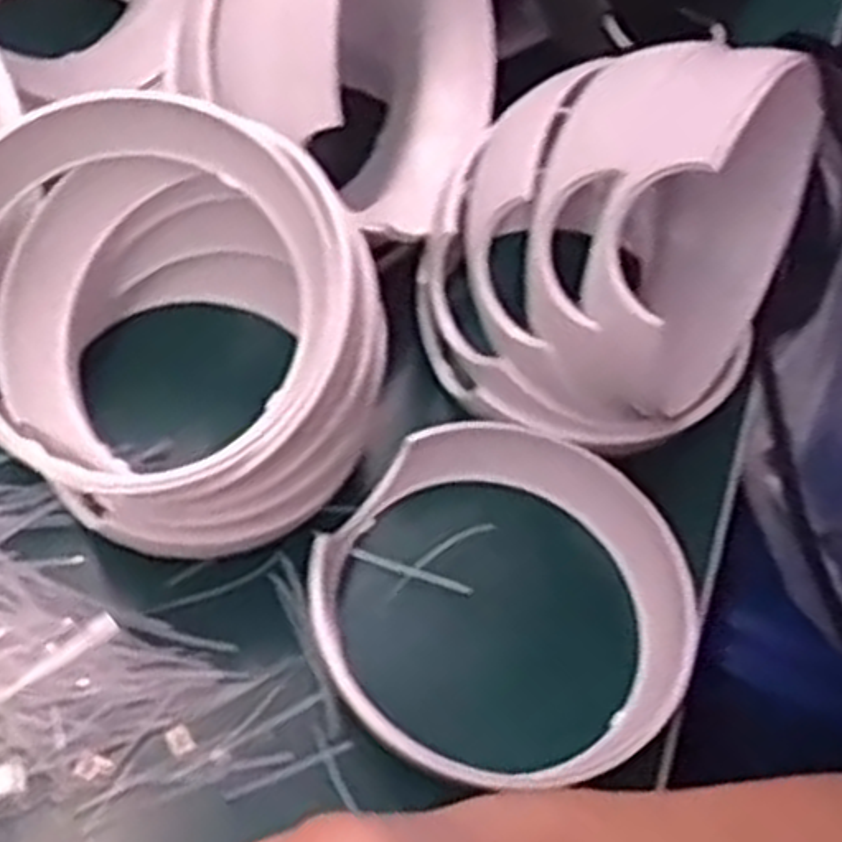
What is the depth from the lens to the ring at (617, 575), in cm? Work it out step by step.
Edge pixels: (309, 609), (698, 612)
Real size parallel to the image plane ≈ 12.2 cm
Size in pixels = √((698 - 309)² + (612 - 609)²) = 389 px
Focal length ≈ 1240 px
Depth = focal length × real size / size in pixels = 1240 × 12.2 / 389 = 38.9 cm
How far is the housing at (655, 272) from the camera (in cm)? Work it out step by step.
Edge pixels: (622, 54), (619, 453)
Real size parallel to the image plane ≈ 12.8 cm
Size in pixels = √((622 - 619)² + (453 - 54)²) = 399 px
Depth = focal length × real size / size in pixels = 1240 × 12.8 / 399 = 39.8 cm
